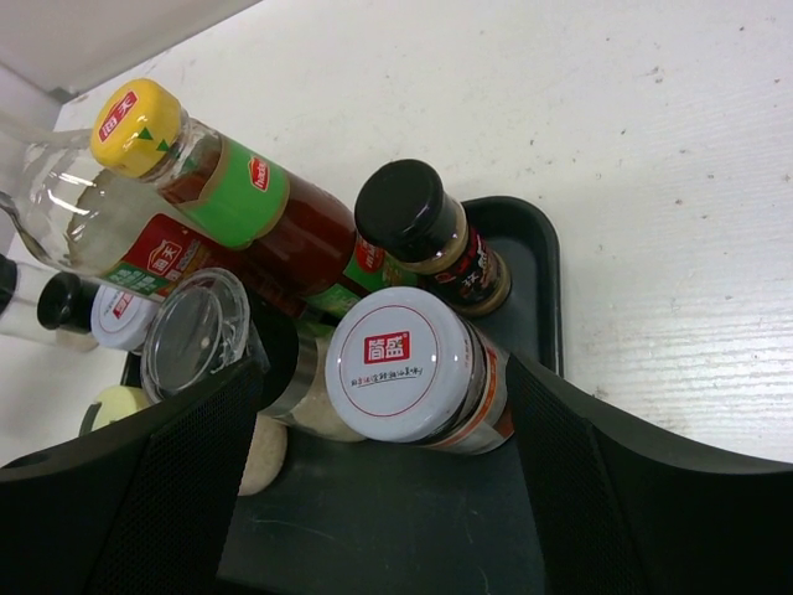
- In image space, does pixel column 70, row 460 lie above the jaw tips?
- No
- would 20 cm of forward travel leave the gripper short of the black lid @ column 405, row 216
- No
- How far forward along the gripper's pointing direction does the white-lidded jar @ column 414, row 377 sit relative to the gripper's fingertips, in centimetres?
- About 1.5 cm
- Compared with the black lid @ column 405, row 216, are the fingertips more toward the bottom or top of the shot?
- Bottom
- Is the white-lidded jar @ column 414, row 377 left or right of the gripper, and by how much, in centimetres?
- 1.1 cm to the right
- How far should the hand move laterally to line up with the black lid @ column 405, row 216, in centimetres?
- 0.8 cm to the right
